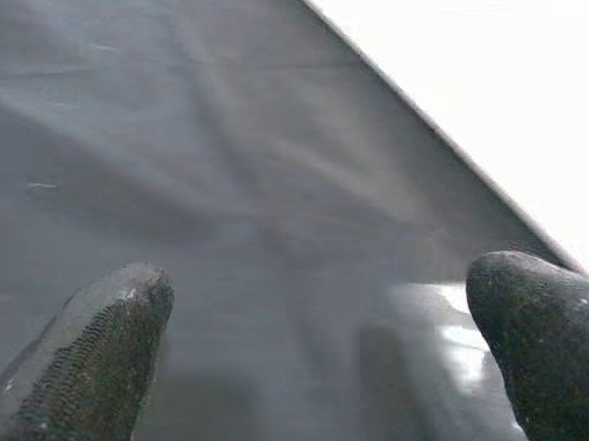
Query: Need depth of the surface at x=62, y=96 from the camera.
Result: 22.5 centimeters
Query: Would you say the surface at x=14, y=398 lies more than 2.5 centimeters from where the camera is?
Result: yep
Query: Checking: how far is the surface at x=432, y=163 from my camera right now?
Result: 22.7 centimeters
Query: Which is nearer in depth, the surface at x=495, y=324 or the surface at x=101, y=153?
Result: the surface at x=495, y=324
Query: what is distance of the surface at x=291, y=344 to the camera
Result: 14.9 centimeters
Query: What's the distance from my viewpoint to the surface at x=1, y=194?
Result: 17.9 centimeters
